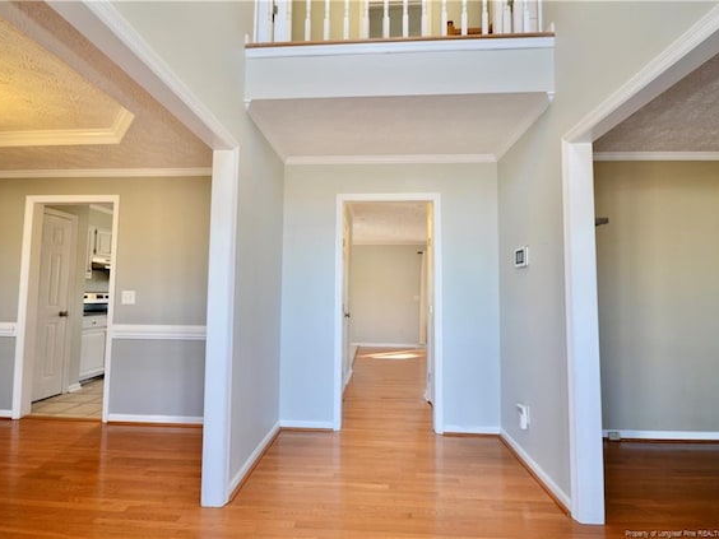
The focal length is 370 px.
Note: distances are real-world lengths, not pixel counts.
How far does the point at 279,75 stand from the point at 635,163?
9.14 ft

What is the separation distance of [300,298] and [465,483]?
5.87ft

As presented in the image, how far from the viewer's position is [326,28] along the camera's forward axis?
2.39m

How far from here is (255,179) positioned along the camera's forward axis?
2.42 m

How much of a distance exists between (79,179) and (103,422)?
219 centimetres

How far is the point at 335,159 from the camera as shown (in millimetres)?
3138

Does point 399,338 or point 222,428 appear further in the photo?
point 399,338

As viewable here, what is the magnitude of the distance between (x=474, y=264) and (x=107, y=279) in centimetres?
491

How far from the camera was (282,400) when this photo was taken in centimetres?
309

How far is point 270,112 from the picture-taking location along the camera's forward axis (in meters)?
2.41

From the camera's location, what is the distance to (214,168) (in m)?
2.05

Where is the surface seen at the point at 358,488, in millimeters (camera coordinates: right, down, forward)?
(-5, 1275, 2147)

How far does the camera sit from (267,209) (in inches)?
105

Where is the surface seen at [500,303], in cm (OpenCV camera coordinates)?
(113, 28, 299)

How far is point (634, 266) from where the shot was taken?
2.93 metres

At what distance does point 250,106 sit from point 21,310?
2.94 m

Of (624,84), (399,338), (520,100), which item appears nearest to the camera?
(624,84)

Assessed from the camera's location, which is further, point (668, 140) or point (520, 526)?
point (668, 140)

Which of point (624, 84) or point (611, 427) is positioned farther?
point (611, 427)

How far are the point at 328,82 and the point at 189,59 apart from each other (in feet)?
2.75

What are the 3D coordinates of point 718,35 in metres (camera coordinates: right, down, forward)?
(1.12, -0.73, 1.17)

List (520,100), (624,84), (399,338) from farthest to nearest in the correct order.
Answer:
(399,338)
(520,100)
(624,84)

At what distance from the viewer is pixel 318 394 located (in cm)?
308
